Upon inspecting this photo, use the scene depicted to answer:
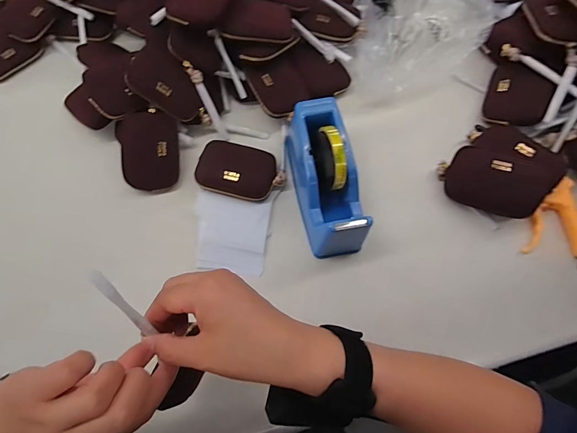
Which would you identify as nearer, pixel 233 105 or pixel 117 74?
pixel 117 74

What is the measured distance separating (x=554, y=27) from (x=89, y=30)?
76.3 centimetres

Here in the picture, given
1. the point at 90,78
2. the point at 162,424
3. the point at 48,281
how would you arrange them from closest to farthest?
the point at 162,424, the point at 90,78, the point at 48,281

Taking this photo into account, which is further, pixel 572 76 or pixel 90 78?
pixel 572 76

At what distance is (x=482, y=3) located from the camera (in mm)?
650

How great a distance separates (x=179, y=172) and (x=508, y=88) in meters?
0.52

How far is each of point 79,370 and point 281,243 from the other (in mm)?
323

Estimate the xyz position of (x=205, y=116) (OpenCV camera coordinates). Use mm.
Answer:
(-134, -158, 541)

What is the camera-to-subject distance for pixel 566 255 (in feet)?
1.71

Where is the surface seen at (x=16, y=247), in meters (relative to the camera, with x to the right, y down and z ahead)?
(-0.649, 0.074, 0.766)

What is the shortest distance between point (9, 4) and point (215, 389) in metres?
0.78

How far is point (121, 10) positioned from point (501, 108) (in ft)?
2.06

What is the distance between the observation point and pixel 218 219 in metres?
0.50

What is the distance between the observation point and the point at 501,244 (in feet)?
1.74

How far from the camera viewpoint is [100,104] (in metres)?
0.50

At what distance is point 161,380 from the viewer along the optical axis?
0.833 feet

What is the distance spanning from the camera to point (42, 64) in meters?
0.62

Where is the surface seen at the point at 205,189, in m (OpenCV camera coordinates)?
(-0.128, -0.041, 0.521)

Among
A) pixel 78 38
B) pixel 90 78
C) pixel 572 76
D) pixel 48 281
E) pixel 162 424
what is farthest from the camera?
pixel 48 281

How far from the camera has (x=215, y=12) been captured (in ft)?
1.71

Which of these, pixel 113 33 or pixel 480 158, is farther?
pixel 113 33

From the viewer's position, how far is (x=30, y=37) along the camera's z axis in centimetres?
58.5

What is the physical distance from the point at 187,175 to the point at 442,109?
40.7 cm
